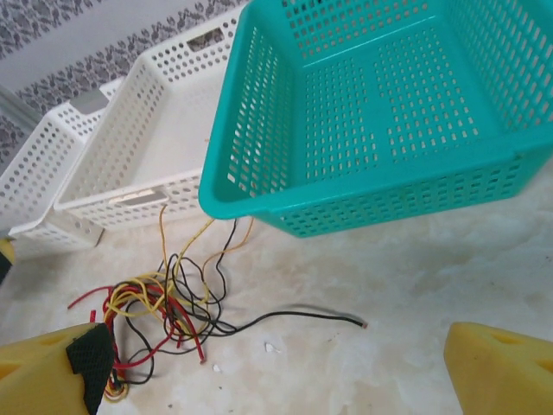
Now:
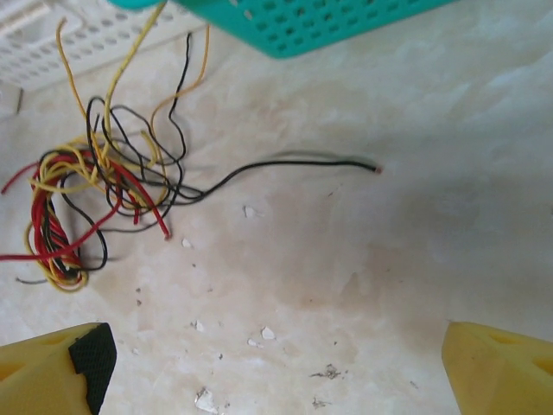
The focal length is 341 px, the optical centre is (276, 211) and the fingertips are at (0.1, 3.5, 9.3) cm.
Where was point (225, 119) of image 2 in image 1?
[258, 274]
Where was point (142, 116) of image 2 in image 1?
[197, 264]
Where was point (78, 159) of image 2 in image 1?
[142, 290]
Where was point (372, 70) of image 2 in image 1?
[363, 253]
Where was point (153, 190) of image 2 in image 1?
[197, 321]
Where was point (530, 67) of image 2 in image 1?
[461, 266]
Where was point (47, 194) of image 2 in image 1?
[114, 315]
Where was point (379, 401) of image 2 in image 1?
out of view
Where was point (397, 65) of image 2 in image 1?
[379, 252]
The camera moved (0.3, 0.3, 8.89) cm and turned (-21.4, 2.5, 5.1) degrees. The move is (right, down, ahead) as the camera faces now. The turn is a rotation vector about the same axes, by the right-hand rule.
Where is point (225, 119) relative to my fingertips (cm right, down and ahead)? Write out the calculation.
In image 1: (258, 274)
Lens distortion: small
Corrected for the turn = (258, 274) rotated by (21.4, -2.5, -5.1) degrees = (243, 147)
Parallax in y = 147 - 119 = 28 px
Pixels from centre = 147 - 211 = -64 px
Depth = (focal length * move down - pixels from centre * move ahead) / parallax = (341 * 0.3 - (-64) * 8.89) / 28 = (102.3 - (-568.96)) / 28 = 671.26 / 28 = 24.0 cm
Right of the camera = (x - centre x) * depth / focal length = (225 - 276) * 24.0 / 341 = -3.6 cm
Down from the camera = (y - centre y) * depth / focal length = (119 - 211) * 24.0 / 341 = -6.5 cm
Offset = (right, down, depth) - fingertips = (-3.6, -6.5, 24.0) - (0.1, 3.5, 9.3) = (-3.7, -10.0, 14.7) cm
Would the fingertips close on that exact spot? no
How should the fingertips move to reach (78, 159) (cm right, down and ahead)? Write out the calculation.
In image 1: (142, 290)
Lens distortion: small
Corrected for the turn = (142, 290) rotated by (21.4, -2.5, -5.1) degrees = (129, 174)
Parallax in x = 129 - 78 = 51 px
Pixels from centre = 129 - 276 = -147 px
Depth = (focal length * move right - pixels from centre * move ahead) / parallax = (341 * 0.3 - (-147) * 8.89) / 51 = (102.3 - (-1306.83)) / 51 = 1409.13 / 51 = 27.6 cm
Right of the camera ~ -16.3 cm
Down from the camera ~ -4.2 cm
Offset = (right, down, depth) - fingertips = (-16.3, -4.2, 27.6) - (0.1, 3.5, 9.3) = (-16.4, -7.7, 18.3) cm
Would the fingertips close on that exact spot? no
